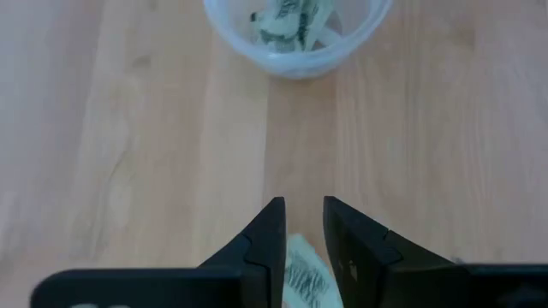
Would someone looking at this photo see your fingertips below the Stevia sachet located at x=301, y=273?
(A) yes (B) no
(B)

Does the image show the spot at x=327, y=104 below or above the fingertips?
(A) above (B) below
(A)

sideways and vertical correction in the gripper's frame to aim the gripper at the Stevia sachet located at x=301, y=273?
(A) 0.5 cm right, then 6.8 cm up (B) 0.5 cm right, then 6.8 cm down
(B)

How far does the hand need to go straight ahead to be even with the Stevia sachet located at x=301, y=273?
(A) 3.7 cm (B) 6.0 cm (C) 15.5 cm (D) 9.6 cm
(A)

